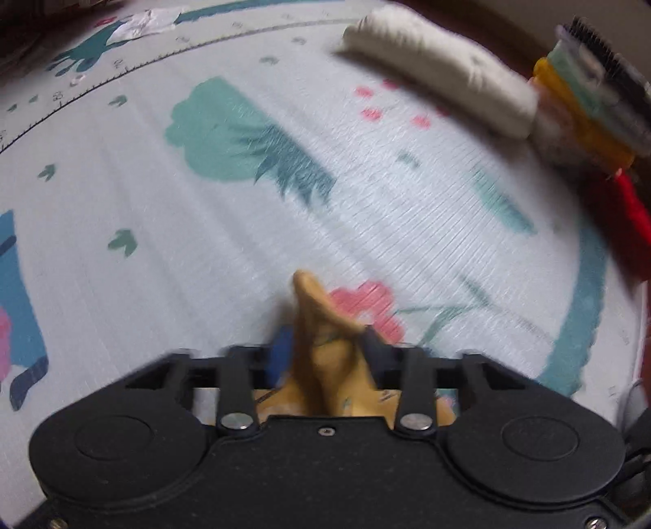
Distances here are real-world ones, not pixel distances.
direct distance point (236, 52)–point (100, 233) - 30cm
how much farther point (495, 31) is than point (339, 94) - 54cm
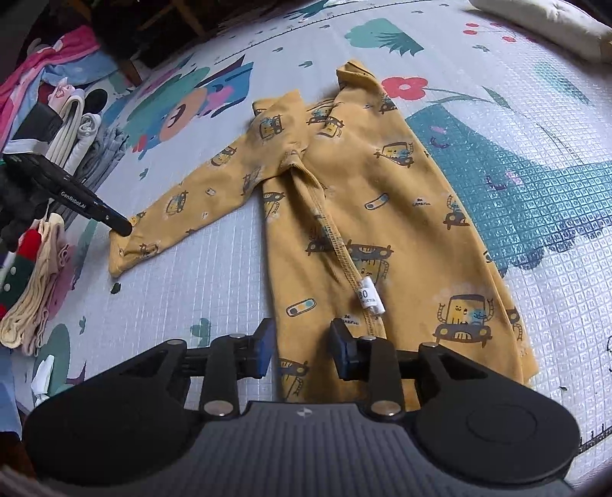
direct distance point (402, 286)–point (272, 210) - 11cm
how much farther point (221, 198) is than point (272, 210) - 4cm
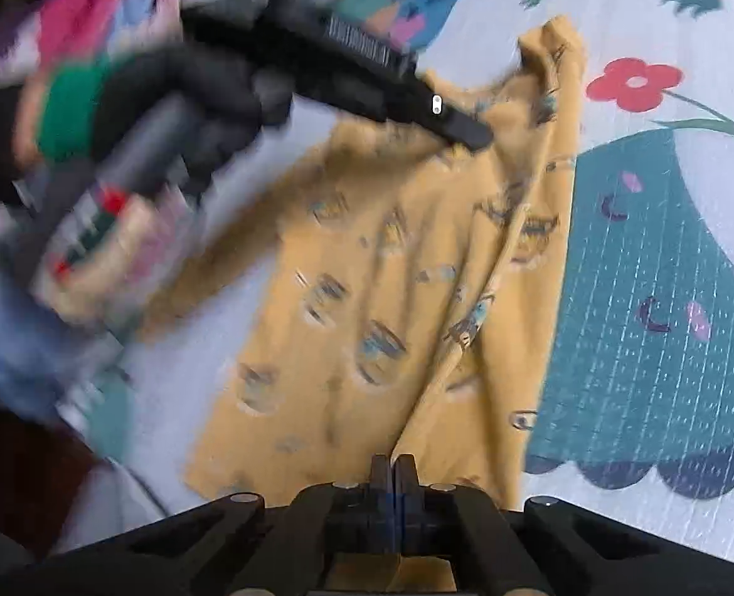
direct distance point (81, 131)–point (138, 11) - 80cm
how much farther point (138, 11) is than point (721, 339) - 62cm
